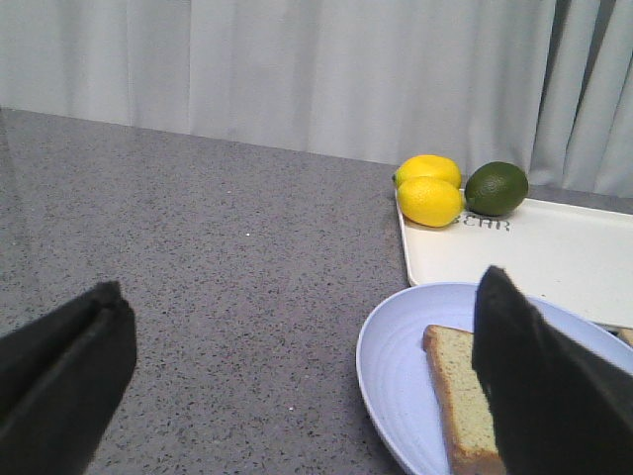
<question>By how much does the camera's distance to the point at (540, 44) exceed its distance to the point at (0, 189), in cm? Answer in JSON.</question>
<answer>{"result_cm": 13}</answer>
<question>Give an estimate of the distance between the point at (9, 355) and the point at (524, 215). Use cm. Answer in JSON.</question>
<answer>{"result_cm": 65}</answer>
<question>How much farther than the point at (9, 355) is the point at (245, 107) from the camera, in cm? Answer in JSON.</question>
<answer>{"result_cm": 66}</answer>
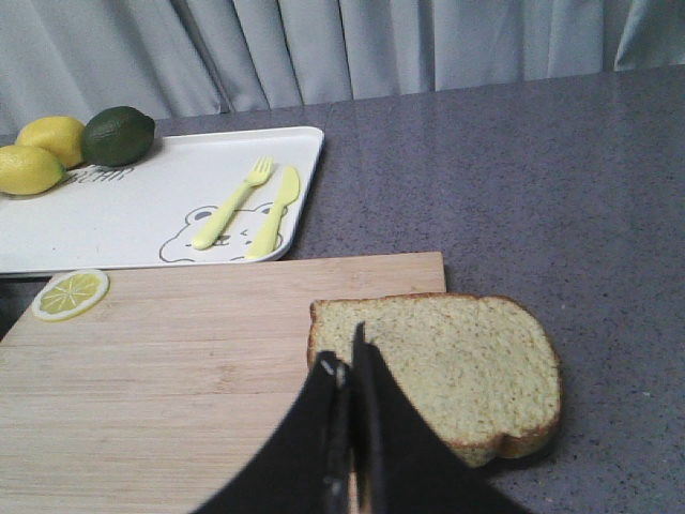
<question>By how much does the camera's distance to the point at (264, 53) exceed its distance to the point at (636, 473), in cm? Answer in JSON.</question>
<answer>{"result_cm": 43}</answer>
<question>Give an estimate of the distance between the point at (264, 53) and the point at (636, 473). Use cm. Answer in JSON.</question>
<answer>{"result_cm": 62}</answer>
